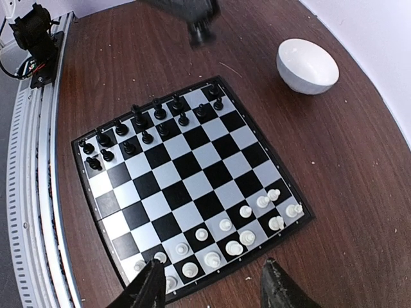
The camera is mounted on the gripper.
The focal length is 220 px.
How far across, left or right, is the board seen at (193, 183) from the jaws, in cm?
2.3 cm left
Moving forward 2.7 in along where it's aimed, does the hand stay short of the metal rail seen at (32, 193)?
Yes
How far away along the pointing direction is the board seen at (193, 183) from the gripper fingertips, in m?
0.190 m
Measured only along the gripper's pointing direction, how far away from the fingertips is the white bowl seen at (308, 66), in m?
0.359 m
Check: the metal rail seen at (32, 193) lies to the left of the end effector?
Yes
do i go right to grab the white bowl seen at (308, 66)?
Yes
